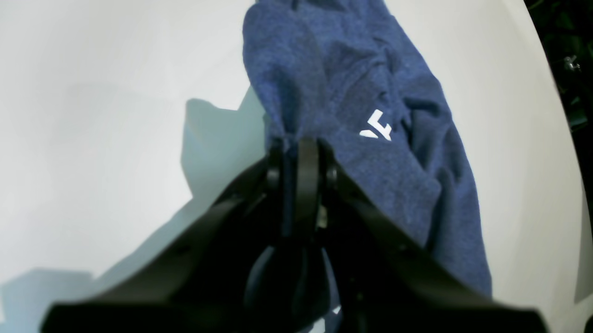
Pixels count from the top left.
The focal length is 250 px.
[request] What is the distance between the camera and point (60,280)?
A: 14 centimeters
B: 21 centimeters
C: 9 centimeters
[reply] A
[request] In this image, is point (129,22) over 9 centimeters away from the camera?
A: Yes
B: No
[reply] A
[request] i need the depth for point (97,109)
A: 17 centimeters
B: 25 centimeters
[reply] A
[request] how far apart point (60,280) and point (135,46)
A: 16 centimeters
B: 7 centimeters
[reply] A
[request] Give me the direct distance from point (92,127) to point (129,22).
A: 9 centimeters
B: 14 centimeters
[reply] A
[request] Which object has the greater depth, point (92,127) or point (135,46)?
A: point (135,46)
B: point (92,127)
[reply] A
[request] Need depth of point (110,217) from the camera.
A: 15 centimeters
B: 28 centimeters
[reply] A
